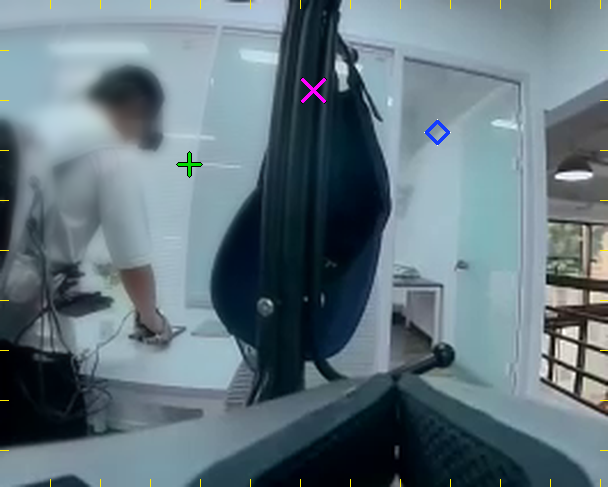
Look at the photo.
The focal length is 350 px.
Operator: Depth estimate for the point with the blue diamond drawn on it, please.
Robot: 248 centimetres, roughly.
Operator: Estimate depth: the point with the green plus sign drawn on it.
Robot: About 196 centimetres.
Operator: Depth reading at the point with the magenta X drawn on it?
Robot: It's 26 centimetres away.
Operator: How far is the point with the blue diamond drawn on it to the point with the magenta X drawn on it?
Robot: Approximately 256 centimetres.
